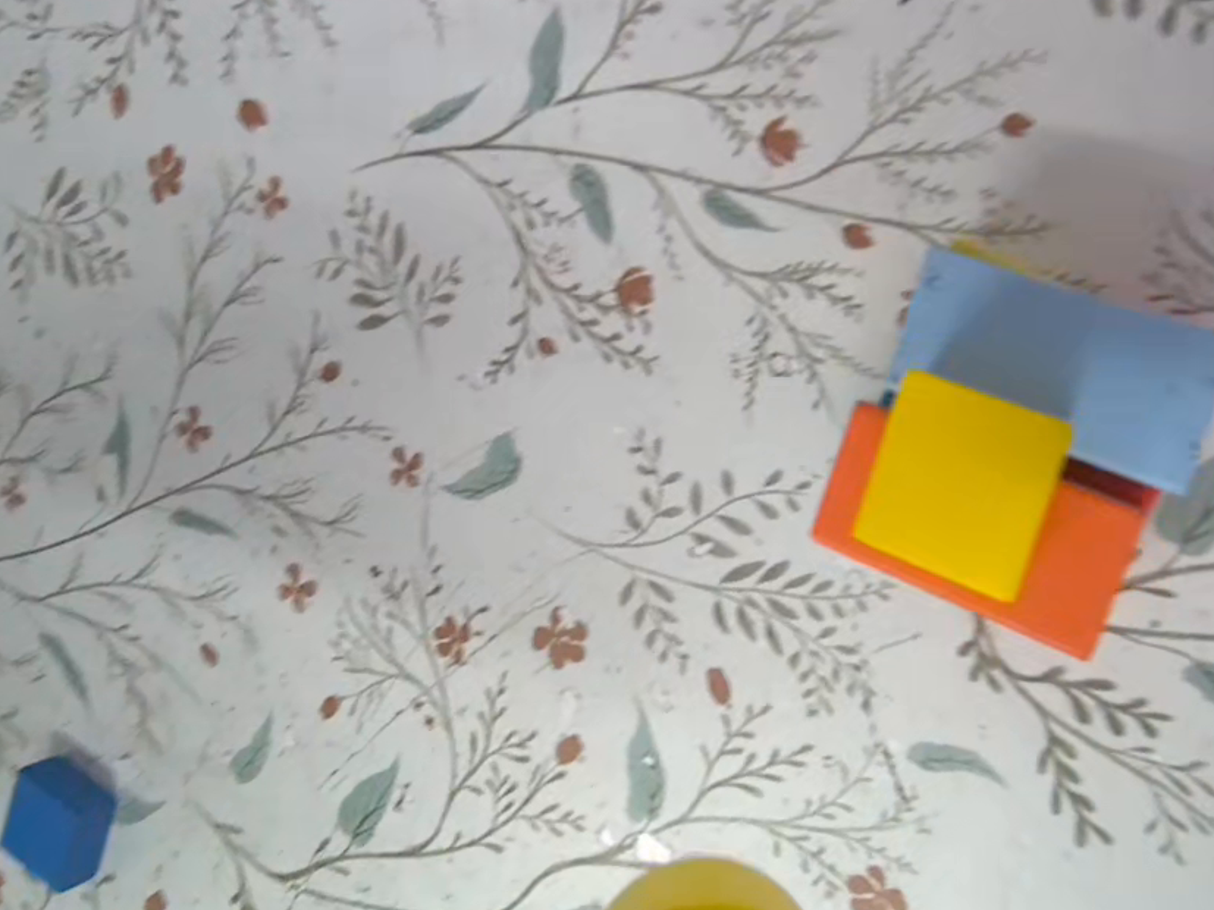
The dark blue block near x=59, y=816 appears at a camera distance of 32.5 centimetres.
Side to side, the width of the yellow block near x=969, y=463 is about 2.9 centimetres.
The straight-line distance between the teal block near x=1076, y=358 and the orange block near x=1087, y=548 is 3.4 centimetres.
